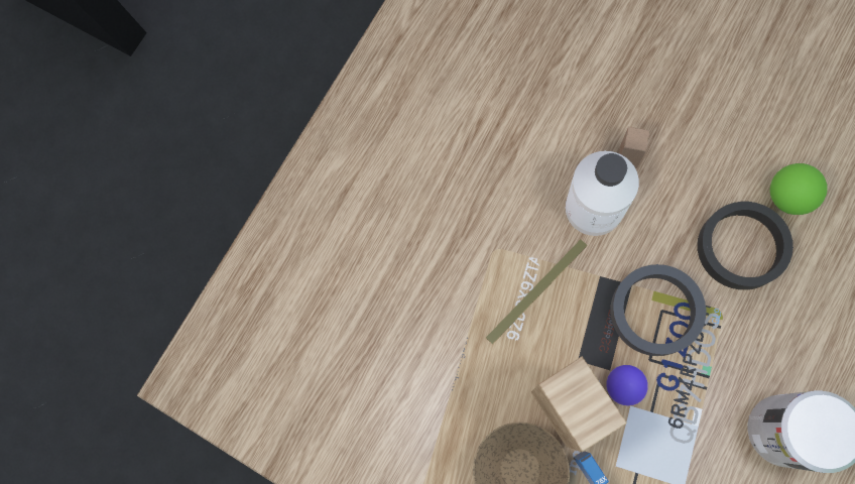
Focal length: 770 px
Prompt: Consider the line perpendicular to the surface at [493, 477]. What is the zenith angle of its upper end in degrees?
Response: ~51 degrees

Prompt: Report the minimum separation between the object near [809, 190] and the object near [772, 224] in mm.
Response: ~7 mm

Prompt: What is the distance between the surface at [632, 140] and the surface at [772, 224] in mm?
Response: ~181 mm

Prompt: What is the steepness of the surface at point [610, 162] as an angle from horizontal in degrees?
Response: ~0 degrees

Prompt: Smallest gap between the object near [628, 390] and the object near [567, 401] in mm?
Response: ~22 mm

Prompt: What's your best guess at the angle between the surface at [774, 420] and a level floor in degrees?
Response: ~90 degrees

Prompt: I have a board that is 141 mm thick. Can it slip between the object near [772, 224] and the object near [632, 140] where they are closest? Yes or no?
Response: No

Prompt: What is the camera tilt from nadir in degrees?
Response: ~14 degrees

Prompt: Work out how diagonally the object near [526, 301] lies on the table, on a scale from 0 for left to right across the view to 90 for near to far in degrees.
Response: ~45 degrees

